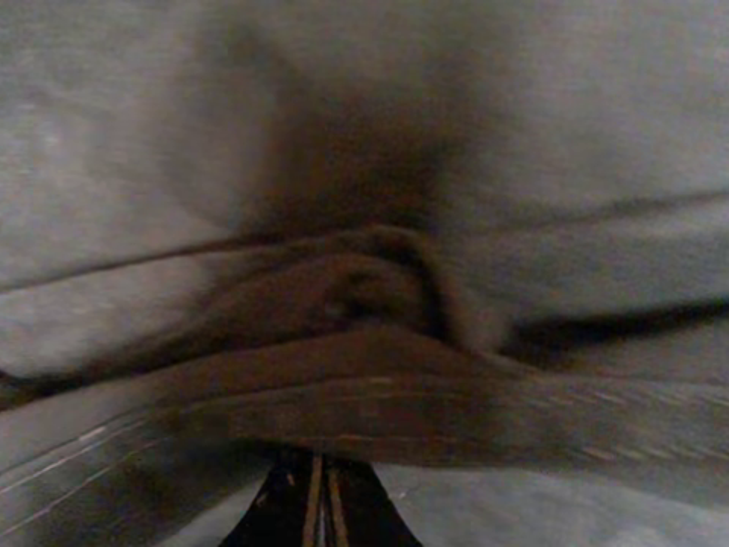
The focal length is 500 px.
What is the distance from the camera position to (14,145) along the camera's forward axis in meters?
0.102

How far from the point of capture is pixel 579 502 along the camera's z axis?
5.01 inches

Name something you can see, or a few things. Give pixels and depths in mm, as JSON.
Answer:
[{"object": "dark cloth", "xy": [340, 386], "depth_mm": 101}]

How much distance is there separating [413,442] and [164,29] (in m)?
0.097

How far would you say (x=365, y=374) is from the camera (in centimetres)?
10.1

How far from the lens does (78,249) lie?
0.108 meters

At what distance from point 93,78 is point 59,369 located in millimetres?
69

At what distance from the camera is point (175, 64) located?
0.097m

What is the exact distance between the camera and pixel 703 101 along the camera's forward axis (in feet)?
0.304

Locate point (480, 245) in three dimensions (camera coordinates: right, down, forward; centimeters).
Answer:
(2.3, -0.6, 10.3)

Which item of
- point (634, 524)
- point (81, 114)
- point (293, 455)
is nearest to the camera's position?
point (293, 455)

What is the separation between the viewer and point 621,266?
102mm

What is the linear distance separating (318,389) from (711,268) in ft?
0.266

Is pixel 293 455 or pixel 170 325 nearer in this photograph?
pixel 293 455

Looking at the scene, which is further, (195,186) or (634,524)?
(634,524)

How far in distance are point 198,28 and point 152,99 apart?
17mm

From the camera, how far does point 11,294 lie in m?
0.111

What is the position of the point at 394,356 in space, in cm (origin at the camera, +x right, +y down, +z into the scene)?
(0.6, 1.7, 10.2)
